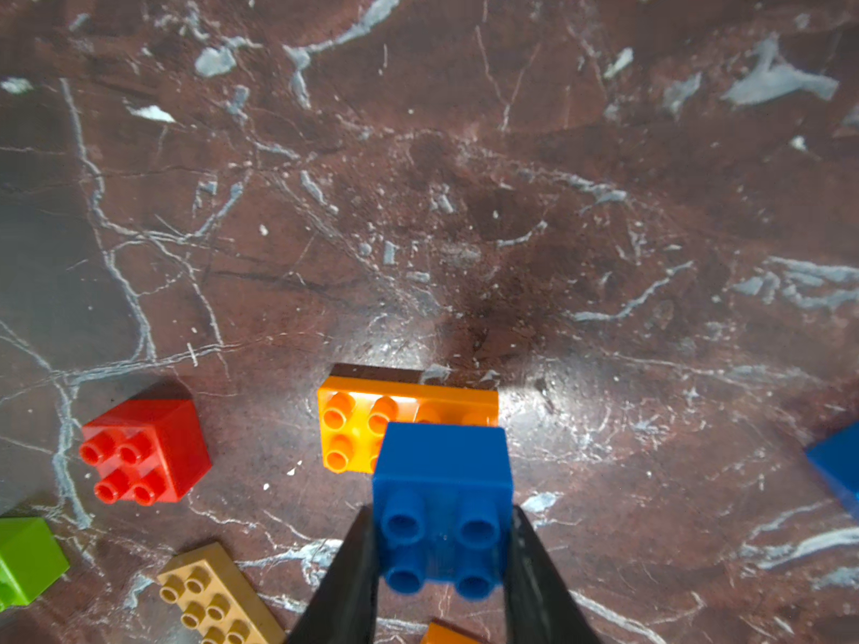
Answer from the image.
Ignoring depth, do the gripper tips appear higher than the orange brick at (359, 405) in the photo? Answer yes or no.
no
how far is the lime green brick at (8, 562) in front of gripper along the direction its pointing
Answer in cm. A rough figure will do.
4 cm
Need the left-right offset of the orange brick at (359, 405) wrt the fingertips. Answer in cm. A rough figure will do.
3 cm left
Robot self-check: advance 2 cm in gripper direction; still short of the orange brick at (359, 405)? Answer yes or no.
yes
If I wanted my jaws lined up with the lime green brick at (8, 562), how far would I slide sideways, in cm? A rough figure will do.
20 cm left
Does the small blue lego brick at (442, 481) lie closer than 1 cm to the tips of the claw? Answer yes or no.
no
